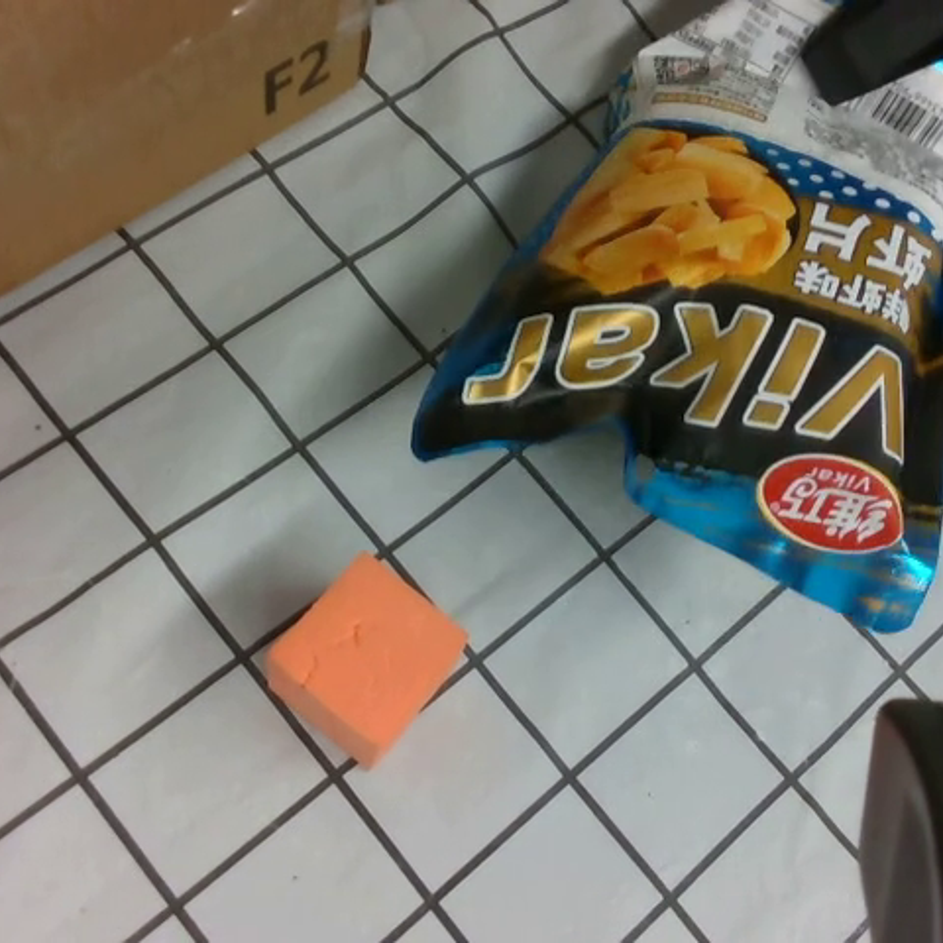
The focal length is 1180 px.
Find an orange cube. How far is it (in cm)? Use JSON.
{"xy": [374, 649], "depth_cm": 28.1}
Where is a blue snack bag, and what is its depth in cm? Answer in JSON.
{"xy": [735, 293], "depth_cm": 31.5}
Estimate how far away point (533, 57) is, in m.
0.395
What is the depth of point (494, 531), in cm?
33.1
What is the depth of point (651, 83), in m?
0.351
